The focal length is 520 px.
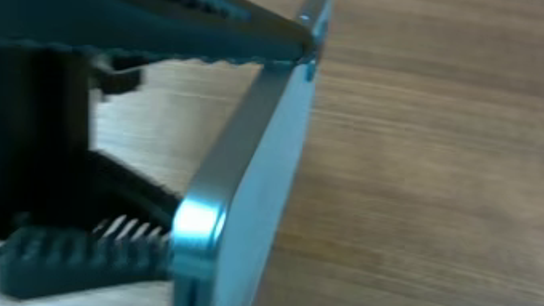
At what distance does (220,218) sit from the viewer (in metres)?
0.080

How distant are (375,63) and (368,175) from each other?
9.2 cm

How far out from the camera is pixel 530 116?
0.404m

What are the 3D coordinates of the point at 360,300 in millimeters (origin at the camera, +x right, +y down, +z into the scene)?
(64, 107, 374)

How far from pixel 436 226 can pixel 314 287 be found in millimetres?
100

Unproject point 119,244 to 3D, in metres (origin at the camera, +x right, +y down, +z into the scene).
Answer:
(-0.049, 0.029, 0.163)

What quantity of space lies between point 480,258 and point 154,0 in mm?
332

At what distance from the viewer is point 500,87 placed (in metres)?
0.412

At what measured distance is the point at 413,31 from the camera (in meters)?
0.429

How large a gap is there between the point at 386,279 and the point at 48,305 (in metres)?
0.256

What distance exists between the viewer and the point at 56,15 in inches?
4.45

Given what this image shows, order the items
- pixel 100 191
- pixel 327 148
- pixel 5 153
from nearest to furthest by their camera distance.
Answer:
pixel 5 153, pixel 100 191, pixel 327 148

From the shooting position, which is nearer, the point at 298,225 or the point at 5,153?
the point at 5,153

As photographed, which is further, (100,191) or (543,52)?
(543,52)

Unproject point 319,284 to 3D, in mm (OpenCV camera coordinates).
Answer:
(34, 96, 379)

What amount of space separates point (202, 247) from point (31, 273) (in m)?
0.097

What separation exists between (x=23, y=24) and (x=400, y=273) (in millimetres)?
325

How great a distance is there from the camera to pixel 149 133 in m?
0.418

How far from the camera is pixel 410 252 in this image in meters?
0.382

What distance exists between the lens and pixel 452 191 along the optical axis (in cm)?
39.2

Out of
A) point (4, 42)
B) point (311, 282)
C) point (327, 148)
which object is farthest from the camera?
point (327, 148)

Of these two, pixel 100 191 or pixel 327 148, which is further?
pixel 327 148

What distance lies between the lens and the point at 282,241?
0.389m
